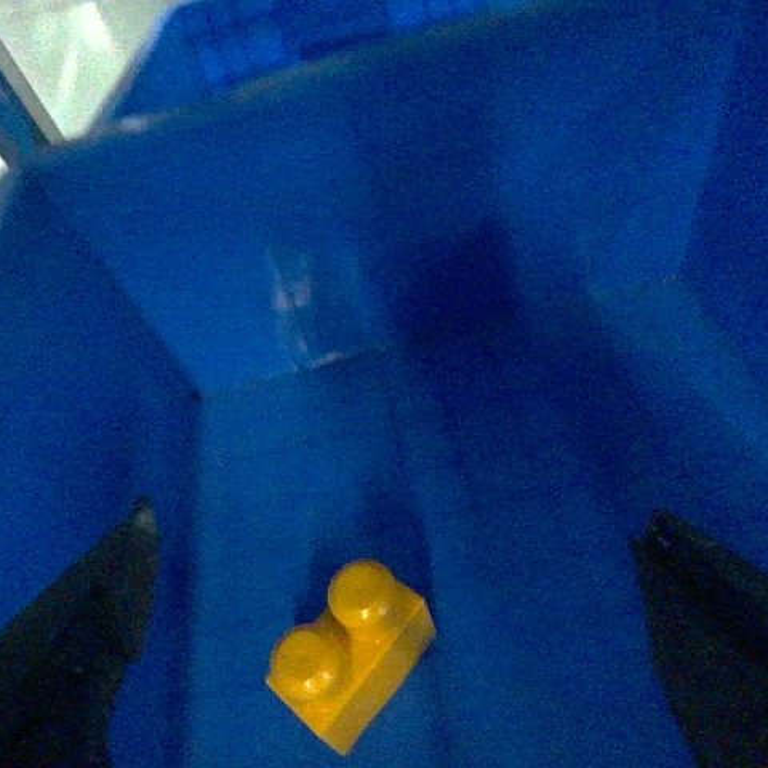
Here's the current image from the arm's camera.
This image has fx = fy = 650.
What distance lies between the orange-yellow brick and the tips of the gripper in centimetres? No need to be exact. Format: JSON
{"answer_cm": 16}
